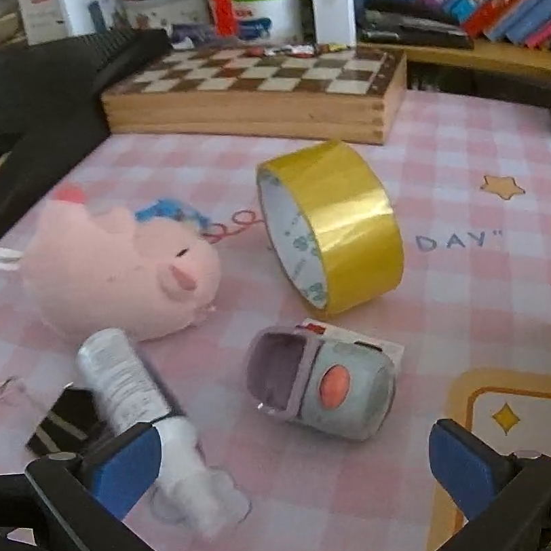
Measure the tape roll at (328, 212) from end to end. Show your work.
Physical span ≈ 8.3 cm
Endpoints: (304, 149), (359, 303)
Apparent span = √((359 − 304)² + (303 − 149)²) = 164 px
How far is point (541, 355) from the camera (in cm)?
24.8
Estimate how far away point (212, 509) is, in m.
0.19
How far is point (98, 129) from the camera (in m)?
0.48
